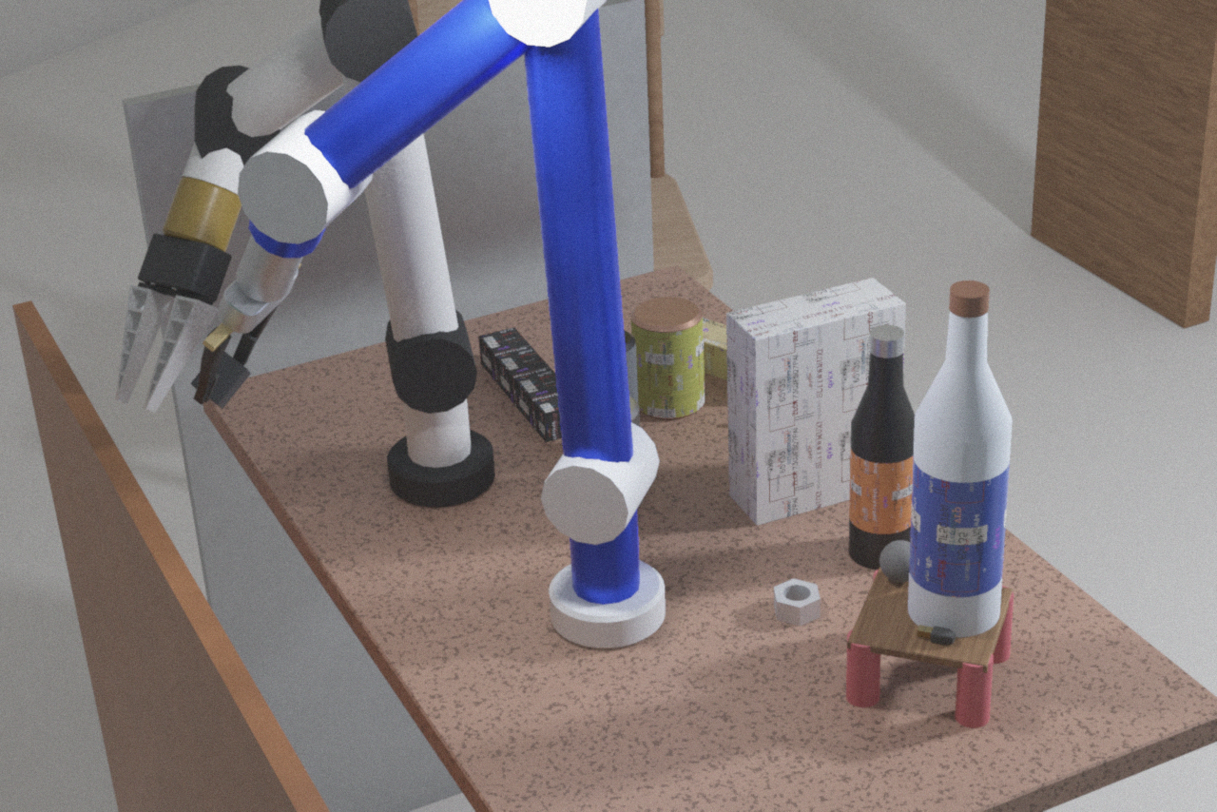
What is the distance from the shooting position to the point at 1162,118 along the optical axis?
12.242ft

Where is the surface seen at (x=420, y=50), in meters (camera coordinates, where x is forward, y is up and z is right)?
(1.575, 0.270, -0.143)

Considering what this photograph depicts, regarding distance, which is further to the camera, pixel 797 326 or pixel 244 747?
pixel 797 326

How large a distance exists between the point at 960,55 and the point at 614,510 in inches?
141.44

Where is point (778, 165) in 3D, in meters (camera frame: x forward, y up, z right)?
(4.563, 0.529, 0.374)

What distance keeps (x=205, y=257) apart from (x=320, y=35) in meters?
0.25

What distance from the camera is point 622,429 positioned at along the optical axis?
173.7 cm

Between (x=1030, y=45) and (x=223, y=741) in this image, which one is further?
(x=1030, y=45)

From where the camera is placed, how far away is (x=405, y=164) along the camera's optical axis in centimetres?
186.5

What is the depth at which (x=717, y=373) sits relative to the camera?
87.51 inches

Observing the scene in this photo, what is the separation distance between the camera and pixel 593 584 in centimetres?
180.5

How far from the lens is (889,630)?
1.71 metres

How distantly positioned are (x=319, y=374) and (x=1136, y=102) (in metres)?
2.05

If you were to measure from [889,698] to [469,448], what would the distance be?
52.1 cm

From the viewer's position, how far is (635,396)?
2.05m

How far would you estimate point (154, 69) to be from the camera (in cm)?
525.3

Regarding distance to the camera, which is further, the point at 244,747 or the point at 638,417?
the point at 638,417
